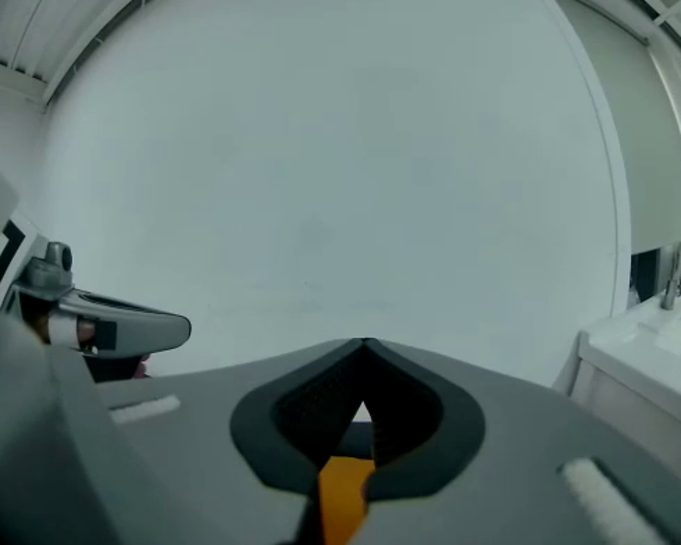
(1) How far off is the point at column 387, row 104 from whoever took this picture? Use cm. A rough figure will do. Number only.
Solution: 34
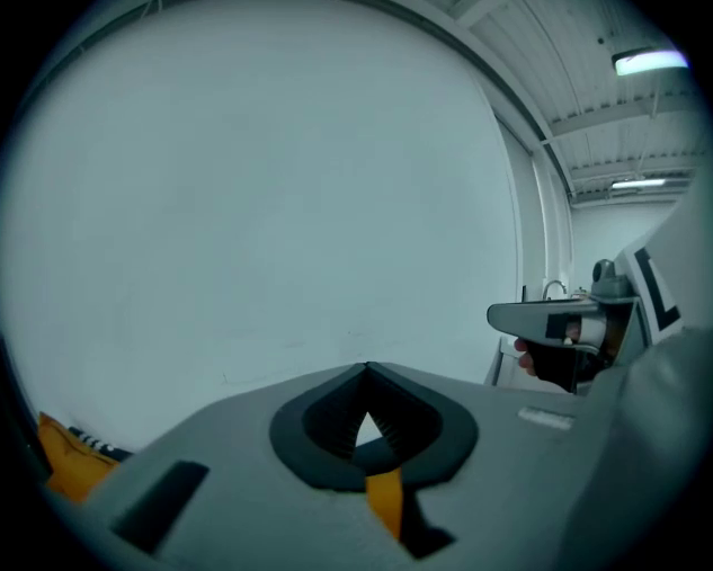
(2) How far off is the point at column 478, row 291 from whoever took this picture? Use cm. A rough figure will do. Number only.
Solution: 49
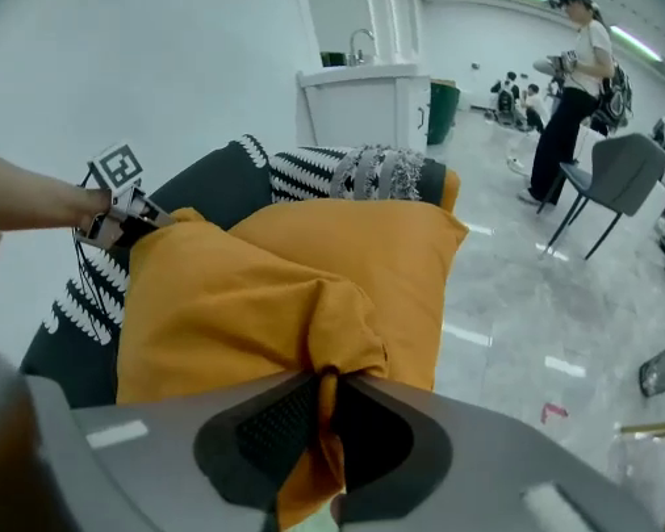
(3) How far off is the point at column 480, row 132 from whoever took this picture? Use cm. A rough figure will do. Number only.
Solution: 214
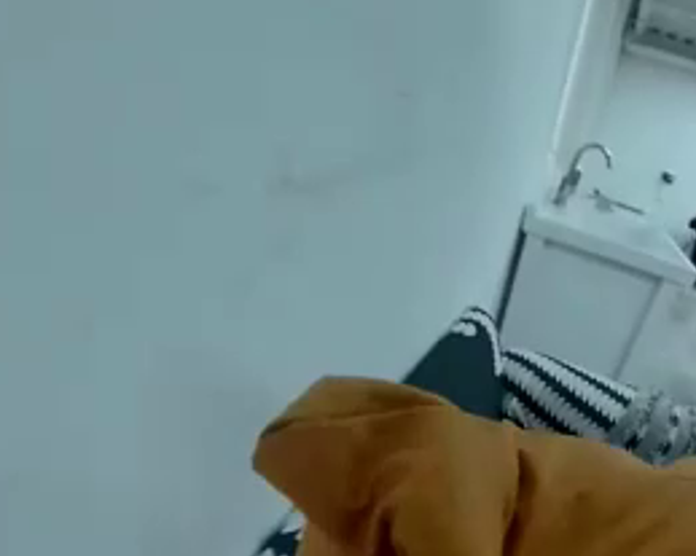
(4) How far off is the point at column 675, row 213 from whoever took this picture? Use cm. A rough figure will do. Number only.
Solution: 398
